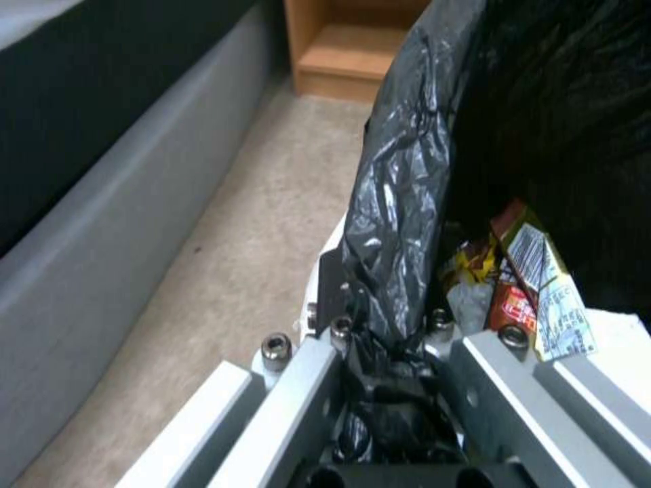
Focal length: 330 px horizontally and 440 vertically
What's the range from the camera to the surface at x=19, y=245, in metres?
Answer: 0.361
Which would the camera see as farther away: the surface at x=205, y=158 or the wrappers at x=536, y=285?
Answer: surface at x=205, y=158
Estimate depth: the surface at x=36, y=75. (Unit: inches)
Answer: 13.7
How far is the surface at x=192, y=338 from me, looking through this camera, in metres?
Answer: 0.505
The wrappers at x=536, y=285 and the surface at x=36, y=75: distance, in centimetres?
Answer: 47.8
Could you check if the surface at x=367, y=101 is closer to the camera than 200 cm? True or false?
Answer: True
